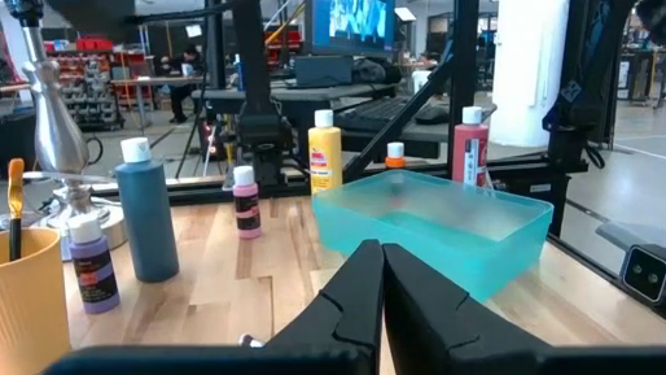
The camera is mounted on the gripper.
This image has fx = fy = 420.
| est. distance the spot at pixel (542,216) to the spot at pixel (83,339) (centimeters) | 48.4 |
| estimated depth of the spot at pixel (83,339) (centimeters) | 41.4 |
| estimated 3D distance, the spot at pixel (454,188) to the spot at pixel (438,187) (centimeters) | 2.5 |
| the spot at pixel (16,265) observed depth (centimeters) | 32.2 |
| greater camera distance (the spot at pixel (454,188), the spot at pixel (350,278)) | spot at pixel (454,188) |
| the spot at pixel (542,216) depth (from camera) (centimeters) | 44.3 |
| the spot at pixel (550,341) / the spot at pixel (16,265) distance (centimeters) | 44.3 |
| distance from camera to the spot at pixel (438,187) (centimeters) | 60.3 |
